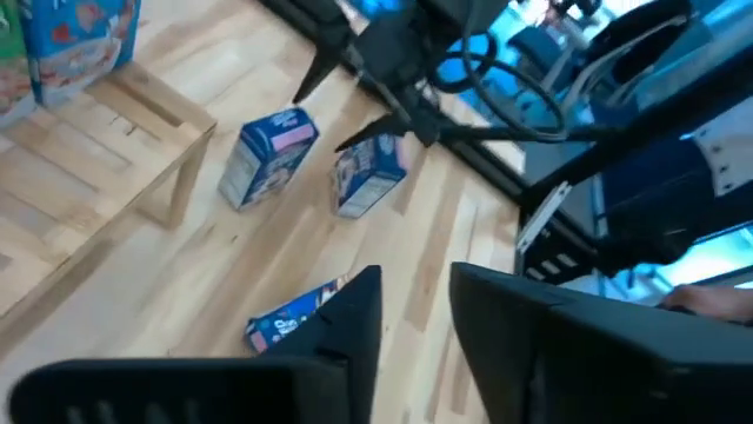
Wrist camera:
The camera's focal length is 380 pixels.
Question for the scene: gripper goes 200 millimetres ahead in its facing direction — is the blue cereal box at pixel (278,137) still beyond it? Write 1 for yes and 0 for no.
1
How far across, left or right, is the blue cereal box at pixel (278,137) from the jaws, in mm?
110 left
